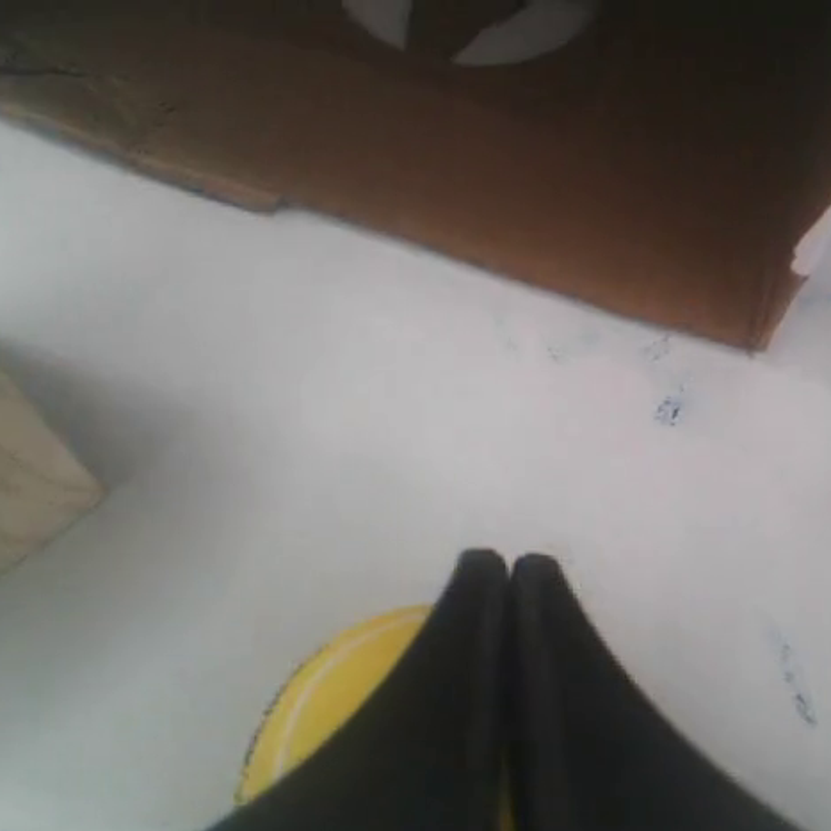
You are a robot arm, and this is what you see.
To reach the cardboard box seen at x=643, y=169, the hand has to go right.
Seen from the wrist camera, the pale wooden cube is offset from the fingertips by 9 cm to the left.
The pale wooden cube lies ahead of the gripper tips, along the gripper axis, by 4 cm.
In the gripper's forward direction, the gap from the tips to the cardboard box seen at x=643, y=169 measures 14 cm.
